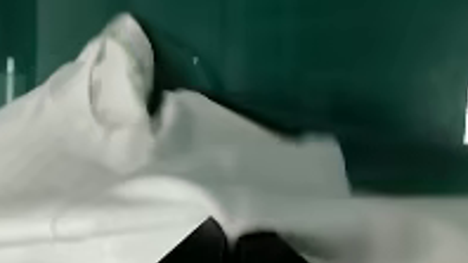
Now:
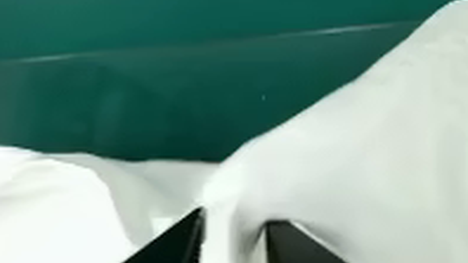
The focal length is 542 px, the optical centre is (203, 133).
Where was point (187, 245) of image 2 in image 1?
on the gripper
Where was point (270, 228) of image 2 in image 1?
on the gripper
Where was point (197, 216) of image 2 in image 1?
on the gripper
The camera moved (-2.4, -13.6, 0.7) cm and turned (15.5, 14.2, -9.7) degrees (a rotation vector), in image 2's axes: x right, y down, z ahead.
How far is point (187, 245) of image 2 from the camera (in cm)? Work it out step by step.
Match in image 1: it moves with the camera, so can't triangulate
Depth: about 13.8 cm
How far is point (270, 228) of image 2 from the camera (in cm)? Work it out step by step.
Match in image 1: it moves with the camera, so can't triangulate
Depth: about 14.6 cm
